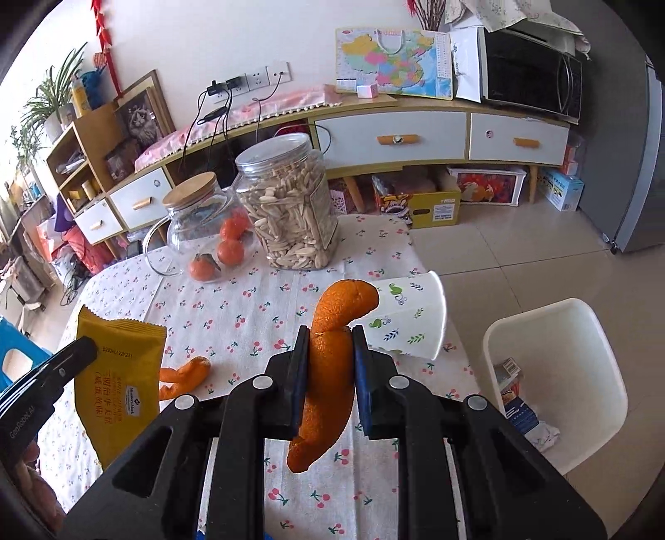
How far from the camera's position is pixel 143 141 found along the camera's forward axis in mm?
857

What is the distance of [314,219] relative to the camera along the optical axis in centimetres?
27.6

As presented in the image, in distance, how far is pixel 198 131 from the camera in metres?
0.70

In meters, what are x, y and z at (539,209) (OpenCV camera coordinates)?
(0.877, -0.262, 0.802)

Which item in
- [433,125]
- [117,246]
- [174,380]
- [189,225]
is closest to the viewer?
[174,380]

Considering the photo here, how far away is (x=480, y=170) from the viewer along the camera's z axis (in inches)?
30.57

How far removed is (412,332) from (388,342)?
0.072 feet

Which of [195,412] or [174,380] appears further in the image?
[174,380]

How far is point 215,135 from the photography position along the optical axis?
68.0cm

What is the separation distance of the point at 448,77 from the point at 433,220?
21.01 inches

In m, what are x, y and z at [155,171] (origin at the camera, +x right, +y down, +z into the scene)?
(-0.656, -0.370, 0.728)

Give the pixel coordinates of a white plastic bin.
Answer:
(599, 374)

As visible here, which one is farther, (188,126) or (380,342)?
(188,126)

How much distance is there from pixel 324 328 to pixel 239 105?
2.966 ft

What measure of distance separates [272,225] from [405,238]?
0.18m

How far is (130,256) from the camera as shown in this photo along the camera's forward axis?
2.944 ft

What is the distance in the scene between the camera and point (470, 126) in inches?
24.82

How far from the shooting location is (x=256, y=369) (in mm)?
240
